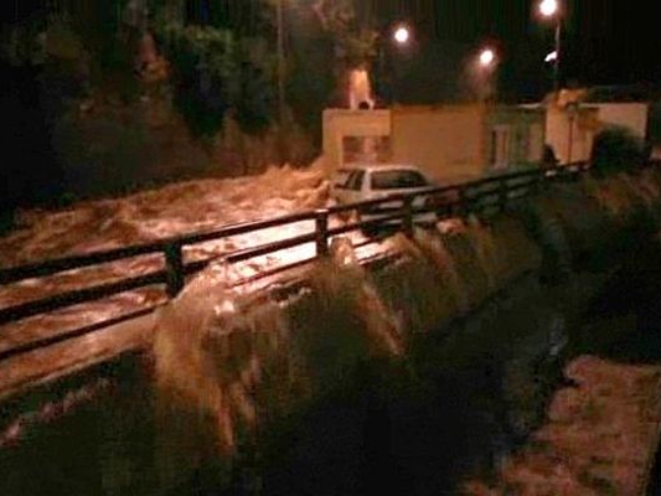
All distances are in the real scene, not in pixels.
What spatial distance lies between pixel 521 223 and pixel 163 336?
1065 centimetres

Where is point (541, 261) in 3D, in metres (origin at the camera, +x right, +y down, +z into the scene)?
(3.98, 0.25, 15.87)

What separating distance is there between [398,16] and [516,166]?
98.8 ft

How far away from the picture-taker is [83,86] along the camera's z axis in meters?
25.5

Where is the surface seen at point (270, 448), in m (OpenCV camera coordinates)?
(-0.52, 1.76, 7.44)

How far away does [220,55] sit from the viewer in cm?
3165

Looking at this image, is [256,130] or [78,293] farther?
[256,130]

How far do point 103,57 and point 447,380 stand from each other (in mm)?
19742

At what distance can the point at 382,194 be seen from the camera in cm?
1861

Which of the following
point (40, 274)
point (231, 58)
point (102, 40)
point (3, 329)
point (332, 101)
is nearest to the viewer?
point (40, 274)

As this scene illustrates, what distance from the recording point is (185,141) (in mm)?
29606

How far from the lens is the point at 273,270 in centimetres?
841

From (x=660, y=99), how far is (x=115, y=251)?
45.0 m

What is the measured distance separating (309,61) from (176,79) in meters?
10.3

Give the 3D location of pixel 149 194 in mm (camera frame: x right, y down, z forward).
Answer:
(-5647, -1683, 26443)

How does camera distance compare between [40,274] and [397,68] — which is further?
[397,68]

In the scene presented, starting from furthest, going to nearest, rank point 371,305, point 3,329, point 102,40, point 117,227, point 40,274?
point 102,40
point 117,227
point 3,329
point 371,305
point 40,274

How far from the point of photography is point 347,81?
4180 centimetres

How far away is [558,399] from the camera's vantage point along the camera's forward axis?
1068 centimetres

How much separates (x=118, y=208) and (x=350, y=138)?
7730 millimetres

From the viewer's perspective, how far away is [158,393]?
617 centimetres

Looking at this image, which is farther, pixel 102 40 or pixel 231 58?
pixel 231 58

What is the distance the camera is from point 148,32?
28906mm
